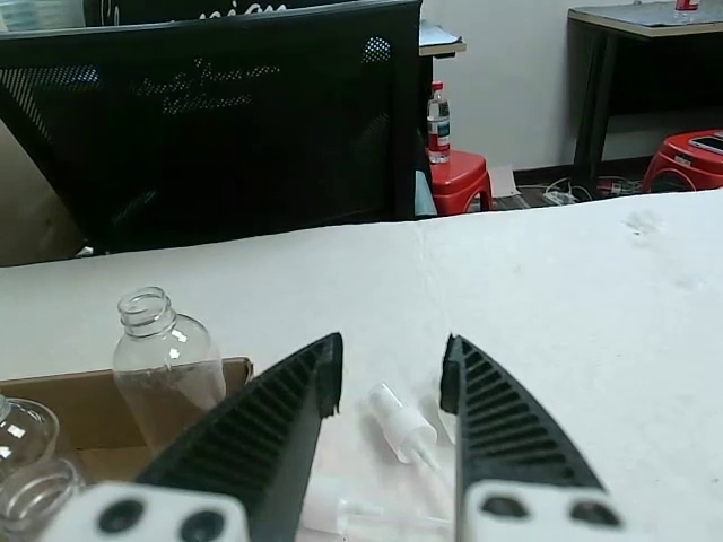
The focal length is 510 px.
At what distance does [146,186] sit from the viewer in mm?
580

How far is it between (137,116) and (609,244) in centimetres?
46.1

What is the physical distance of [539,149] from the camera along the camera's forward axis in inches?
67.12

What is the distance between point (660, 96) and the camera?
59.98 inches

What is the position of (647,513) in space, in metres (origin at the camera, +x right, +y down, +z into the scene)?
(0.126, 0.107, 0.222)

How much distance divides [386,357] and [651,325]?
166 mm

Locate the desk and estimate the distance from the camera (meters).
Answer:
[565,295], 0.356 meters

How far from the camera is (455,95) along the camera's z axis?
1.603 metres

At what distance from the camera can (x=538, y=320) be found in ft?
1.105

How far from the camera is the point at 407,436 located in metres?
0.252

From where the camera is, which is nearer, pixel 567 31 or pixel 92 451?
pixel 92 451

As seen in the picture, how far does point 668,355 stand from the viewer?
298 mm

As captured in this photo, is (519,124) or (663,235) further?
(519,124)

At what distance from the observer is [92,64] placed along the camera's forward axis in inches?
19.10

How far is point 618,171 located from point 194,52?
1.558 m

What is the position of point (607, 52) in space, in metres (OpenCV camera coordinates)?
(0.703, -0.597, 1.443)

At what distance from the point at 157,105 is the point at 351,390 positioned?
14.92 inches
